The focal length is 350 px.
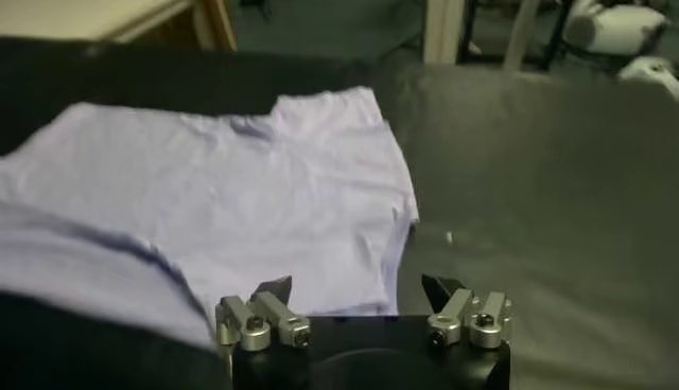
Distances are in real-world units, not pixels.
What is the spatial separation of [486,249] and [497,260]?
1.5 centimetres

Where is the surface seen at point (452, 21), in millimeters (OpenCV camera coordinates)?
(378, -611, 1179)

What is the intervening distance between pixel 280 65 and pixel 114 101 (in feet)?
1.02

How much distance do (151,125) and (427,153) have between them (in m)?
0.43

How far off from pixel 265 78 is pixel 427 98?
0.30 metres

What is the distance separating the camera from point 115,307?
32.9 cm

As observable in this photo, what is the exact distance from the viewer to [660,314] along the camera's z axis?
0.29 m

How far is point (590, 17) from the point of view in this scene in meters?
2.23

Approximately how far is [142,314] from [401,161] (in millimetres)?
333

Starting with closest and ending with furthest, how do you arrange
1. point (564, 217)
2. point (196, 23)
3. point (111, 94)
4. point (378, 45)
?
point (564, 217) → point (111, 94) → point (196, 23) → point (378, 45)

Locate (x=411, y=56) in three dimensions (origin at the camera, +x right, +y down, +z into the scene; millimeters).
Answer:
(509, -1053, 2531)

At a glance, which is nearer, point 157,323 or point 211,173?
point 157,323

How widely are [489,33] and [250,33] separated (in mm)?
2069

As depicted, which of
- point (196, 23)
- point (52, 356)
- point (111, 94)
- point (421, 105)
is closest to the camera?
point (52, 356)

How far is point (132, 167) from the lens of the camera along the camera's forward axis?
0.48 meters

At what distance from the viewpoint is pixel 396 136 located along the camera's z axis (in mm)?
501

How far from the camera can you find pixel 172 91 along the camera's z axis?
2.104 ft

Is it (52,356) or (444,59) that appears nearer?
(52,356)

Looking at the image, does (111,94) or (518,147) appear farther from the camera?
(111,94)

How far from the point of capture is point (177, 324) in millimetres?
314

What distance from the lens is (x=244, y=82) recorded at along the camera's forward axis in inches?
25.58

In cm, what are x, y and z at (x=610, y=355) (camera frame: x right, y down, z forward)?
(21.4, 12.2, 27.5)

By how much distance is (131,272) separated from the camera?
1.166 feet
